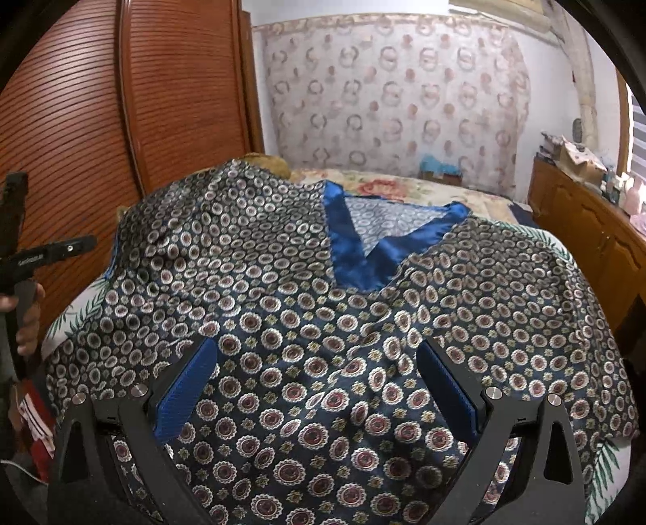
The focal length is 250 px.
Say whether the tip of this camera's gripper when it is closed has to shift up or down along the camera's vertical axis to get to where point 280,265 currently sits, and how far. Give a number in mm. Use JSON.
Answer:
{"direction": "up", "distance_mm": 39}

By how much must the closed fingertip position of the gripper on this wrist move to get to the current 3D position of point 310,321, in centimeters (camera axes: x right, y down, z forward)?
(-0.5, 0.5, 5.9)

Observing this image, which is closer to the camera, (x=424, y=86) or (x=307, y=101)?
(x=424, y=86)

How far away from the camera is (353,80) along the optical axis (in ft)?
5.11

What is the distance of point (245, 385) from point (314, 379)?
0.05 metres

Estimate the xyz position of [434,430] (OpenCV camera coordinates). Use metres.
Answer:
(0.064, 0.088, 0.102)

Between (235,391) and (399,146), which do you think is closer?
(235,391)

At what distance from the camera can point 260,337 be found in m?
0.18

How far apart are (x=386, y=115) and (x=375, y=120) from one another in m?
0.10

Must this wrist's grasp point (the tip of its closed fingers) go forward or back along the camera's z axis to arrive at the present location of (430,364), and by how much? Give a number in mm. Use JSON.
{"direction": "back", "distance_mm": 37}

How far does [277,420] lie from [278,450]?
2.8 centimetres

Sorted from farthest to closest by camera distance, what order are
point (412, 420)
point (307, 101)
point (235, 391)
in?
point (307, 101) > point (235, 391) > point (412, 420)

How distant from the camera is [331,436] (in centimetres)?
10.2

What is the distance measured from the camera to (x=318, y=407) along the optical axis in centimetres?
11.7

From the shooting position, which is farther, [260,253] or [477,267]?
[260,253]

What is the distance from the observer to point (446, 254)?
0.23 m

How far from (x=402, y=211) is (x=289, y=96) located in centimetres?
205.8

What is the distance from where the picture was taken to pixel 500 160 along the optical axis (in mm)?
1452

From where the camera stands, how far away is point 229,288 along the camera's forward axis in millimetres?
236

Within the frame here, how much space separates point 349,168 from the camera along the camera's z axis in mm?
2030

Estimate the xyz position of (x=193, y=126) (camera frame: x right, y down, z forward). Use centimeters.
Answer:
(-53.2, -61.4, 86.3)

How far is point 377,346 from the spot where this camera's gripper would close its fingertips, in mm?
38

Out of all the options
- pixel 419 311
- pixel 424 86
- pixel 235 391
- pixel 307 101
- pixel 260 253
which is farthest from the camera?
pixel 307 101

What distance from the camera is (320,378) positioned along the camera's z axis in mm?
151

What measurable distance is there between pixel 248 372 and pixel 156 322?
11.9 cm

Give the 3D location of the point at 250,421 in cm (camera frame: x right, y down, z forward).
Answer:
(-4.0, 9.5, 12.9)

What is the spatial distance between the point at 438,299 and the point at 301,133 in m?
2.18
